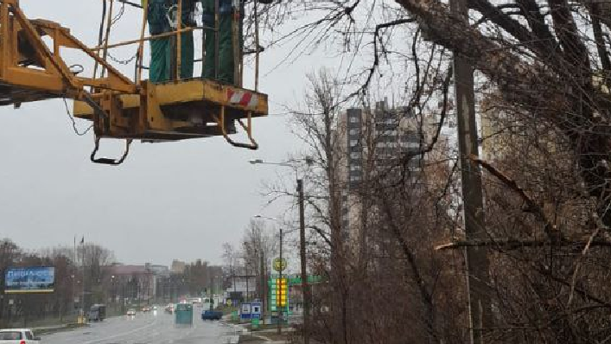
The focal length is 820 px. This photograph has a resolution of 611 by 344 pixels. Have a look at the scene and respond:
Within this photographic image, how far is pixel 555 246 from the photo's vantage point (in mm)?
5577

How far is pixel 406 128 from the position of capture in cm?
1103

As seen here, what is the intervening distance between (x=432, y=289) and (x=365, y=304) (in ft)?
29.7

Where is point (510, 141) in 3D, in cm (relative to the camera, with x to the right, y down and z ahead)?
(167, -25, 672)

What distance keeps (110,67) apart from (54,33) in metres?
0.64

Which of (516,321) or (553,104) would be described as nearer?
(553,104)

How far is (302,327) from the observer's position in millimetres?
33812

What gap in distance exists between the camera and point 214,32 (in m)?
8.23

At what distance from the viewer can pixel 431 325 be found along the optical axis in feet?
38.1

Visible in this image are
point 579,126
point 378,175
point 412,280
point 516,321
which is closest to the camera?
point 579,126

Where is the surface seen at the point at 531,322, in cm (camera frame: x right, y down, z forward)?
(169, 113, 615)

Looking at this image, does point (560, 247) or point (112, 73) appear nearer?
point (560, 247)

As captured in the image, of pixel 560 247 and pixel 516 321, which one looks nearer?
pixel 560 247

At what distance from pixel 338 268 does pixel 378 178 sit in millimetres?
11041

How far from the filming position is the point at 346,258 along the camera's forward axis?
2100cm

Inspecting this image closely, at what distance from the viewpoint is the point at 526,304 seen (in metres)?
6.78

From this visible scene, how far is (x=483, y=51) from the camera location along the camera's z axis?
7.00 metres

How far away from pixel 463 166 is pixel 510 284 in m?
1.17

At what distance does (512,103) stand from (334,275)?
1551cm

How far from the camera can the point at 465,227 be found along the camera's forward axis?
7541 millimetres

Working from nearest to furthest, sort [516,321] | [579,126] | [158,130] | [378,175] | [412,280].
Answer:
[579,126] → [516,321] → [158,130] → [378,175] → [412,280]

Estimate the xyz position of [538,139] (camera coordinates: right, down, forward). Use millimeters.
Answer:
(1755, -244, 6182)

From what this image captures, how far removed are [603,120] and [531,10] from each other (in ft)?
7.52
